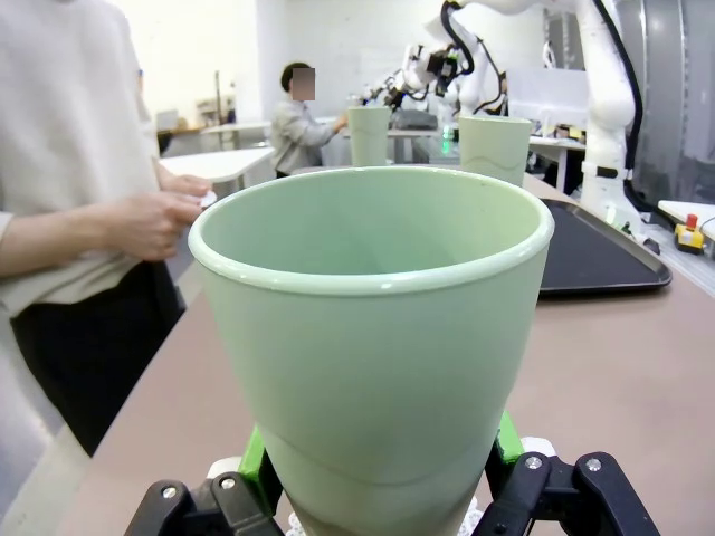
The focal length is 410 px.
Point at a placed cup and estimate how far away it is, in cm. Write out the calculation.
Position in the image: (369, 122)
Endpoints: (351, 136), (387, 136)
Apparent size = 387 − 351 = 36 px
Real size ≈ 7.3 cm
Depth = focal length × real size / apparent size = 410 × 7.3 / 36 = 83.1 cm
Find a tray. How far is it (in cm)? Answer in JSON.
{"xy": [594, 259], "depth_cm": 45.3}
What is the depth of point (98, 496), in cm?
17.7
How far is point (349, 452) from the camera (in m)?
0.08
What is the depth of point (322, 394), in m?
0.07
